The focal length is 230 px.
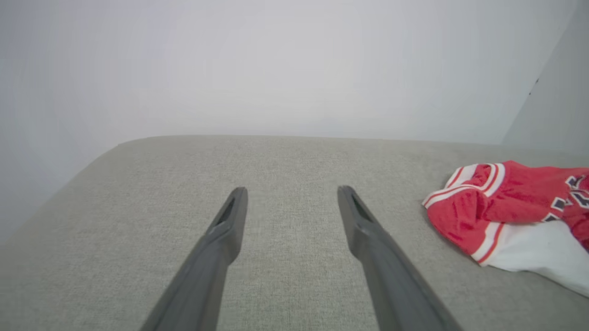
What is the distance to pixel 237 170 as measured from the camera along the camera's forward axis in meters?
0.341

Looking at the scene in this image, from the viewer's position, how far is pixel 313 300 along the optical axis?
0.191 meters

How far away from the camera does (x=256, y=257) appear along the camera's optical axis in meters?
0.221

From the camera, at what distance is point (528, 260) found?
0.212 meters

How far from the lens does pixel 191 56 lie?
502mm

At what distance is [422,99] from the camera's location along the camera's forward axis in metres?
0.593

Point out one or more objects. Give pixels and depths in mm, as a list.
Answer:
- garment [511,207]: 240 mm

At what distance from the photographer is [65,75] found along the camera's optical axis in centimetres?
51.6

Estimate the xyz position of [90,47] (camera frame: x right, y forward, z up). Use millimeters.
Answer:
(-443, 489, 244)

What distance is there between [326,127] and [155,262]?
0.489 m

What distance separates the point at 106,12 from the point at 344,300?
0.656 meters

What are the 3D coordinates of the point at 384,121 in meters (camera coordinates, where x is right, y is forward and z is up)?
(0.251, 0.616, 0.099)

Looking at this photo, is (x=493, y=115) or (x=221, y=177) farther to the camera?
(x=493, y=115)

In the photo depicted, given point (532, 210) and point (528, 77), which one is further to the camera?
point (528, 77)

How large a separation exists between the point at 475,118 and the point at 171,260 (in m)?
0.793

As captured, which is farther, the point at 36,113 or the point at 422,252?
the point at 36,113

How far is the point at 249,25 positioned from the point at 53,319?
51.8 cm

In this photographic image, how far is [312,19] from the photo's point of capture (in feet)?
1.553
